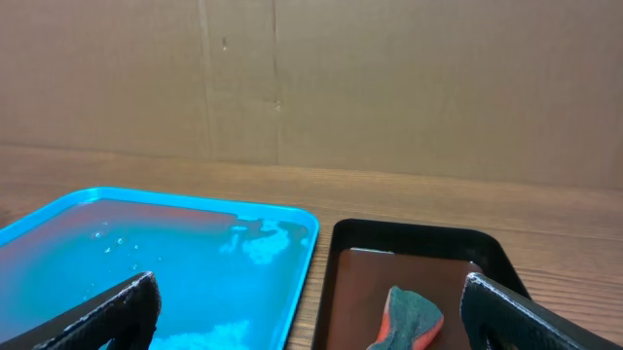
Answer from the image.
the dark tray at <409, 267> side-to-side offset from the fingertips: Right 4.6in.
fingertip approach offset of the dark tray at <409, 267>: 8.7in.
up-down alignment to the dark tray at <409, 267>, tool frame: Down 7.3in.
